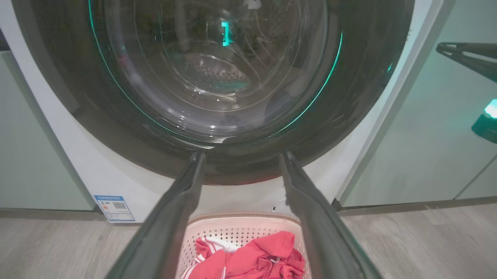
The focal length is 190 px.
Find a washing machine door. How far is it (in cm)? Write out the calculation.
Position in the image: (349, 116)
Edges: (55, 92), (382, 92)
Size in pixels = 382 - 55 = 327 px
True size ~ 47.0 cm
Distance = focal length * true size / size in pixels = 190 * 47.0 / 327 = 27.3 cm
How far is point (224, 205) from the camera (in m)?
0.491
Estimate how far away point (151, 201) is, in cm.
46.4
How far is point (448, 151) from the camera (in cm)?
45.1
